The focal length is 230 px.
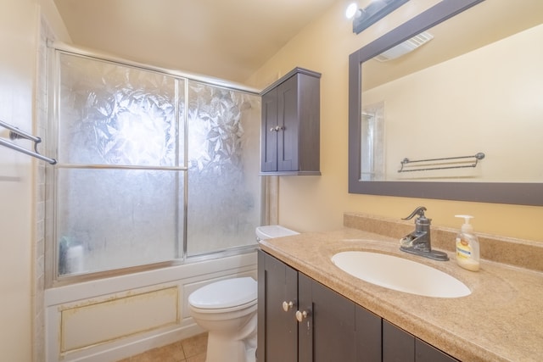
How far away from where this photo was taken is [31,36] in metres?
1.12

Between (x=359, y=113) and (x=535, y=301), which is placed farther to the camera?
(x=359, y=113)

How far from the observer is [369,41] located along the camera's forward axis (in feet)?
3.91

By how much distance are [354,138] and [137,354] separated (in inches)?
77.8

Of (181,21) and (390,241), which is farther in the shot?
(181,21)

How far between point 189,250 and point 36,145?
43.6 inches

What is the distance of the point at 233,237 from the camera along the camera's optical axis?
1964 mm

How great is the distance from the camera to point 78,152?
143 cm

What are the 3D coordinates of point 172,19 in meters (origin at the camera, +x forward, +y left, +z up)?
(1.59, 0.69, 1.13)

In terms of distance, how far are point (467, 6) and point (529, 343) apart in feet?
3.52

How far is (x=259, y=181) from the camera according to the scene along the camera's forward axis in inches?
83.0

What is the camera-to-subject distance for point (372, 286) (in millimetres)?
575

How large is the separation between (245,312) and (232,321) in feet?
0.29

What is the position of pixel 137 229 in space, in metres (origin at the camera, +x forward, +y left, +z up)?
(1.61, 0.96, -0.34)

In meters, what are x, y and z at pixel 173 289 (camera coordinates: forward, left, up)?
(1.66, 0.72, -0.80)

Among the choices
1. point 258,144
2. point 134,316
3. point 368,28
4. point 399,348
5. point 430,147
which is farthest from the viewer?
point 258,144

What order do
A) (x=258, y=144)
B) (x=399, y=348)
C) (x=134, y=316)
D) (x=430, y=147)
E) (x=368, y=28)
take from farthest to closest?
(x=258, y=144)
(x=134, y=316)
(x=368, y=28)
(x=430, y=147)
(x=399, y=348)

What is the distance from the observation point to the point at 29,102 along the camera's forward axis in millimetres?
1100

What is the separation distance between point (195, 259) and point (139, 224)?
486 mm

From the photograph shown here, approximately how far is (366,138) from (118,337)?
1.99 metres

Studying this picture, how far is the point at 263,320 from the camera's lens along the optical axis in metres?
0.96

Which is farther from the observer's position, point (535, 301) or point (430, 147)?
point (430, 147)

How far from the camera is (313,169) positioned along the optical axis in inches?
56.9
